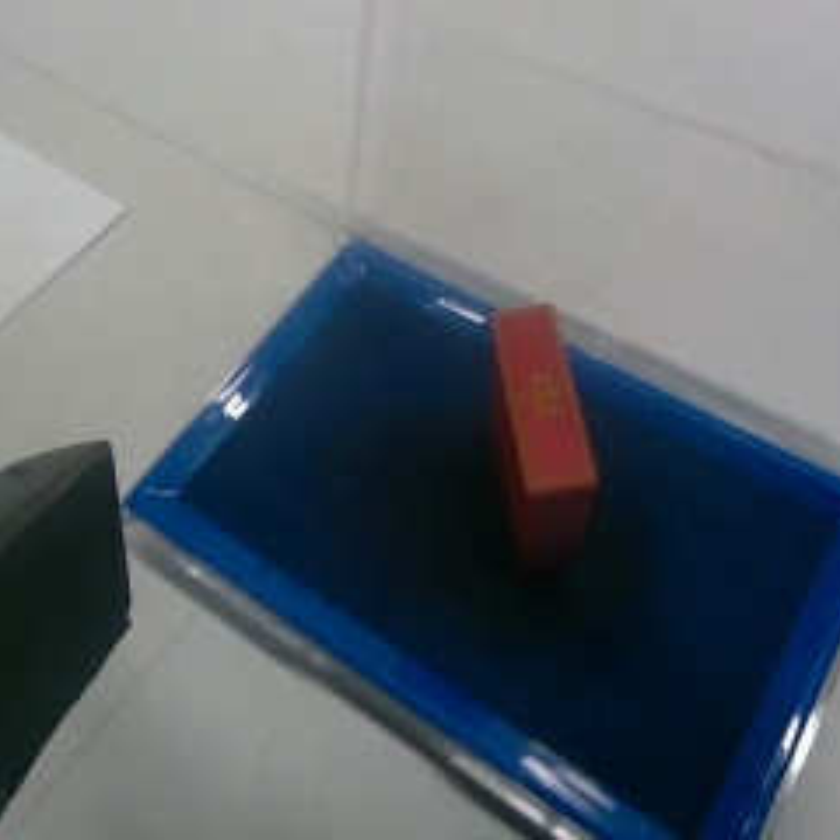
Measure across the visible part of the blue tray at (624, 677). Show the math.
True size ≈ 13.1 cm
Edges: (212, 402), (813, 703)
Size in pixels = √((813 − 212)² + (703 − 402)²) = 672 px
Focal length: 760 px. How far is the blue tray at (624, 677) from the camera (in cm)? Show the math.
Distance from the camera = focal length × true size / size in pixels = 760 × 13.1 / 672 = 14.8 cm
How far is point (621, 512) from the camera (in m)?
0.150
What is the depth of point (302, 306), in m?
0.177
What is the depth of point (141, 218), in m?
0.217
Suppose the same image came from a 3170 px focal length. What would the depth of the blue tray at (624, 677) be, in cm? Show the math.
Distance from the camera = focal length × true size / size in pixels = 3170 × 13.1 / 672 = 61.8 cm
